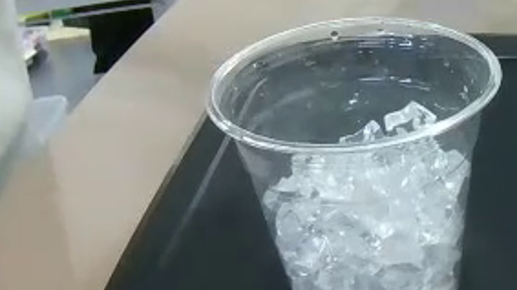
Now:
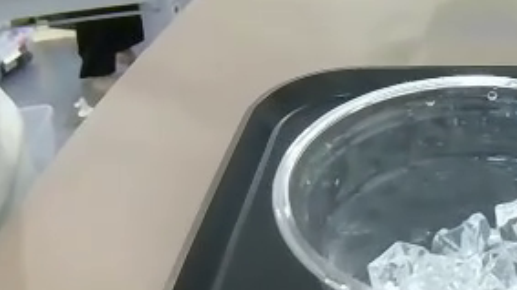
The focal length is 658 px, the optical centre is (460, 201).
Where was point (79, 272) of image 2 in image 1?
[85, 204]
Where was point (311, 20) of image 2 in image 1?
[293, 3]
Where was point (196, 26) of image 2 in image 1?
[193, 11]
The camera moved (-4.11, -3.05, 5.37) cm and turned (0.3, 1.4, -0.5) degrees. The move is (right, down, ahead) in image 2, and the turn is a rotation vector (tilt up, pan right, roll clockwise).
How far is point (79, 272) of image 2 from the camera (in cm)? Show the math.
Same point in image 1: (85, 204)
Lens distortion: too large to triangulate
Depth by eye: about 26.2 cm
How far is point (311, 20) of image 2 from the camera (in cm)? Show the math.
Same point in image 1: (293, 3)
Lens distortion: too large to triangulate
Depth by eye: about 47.2 cm
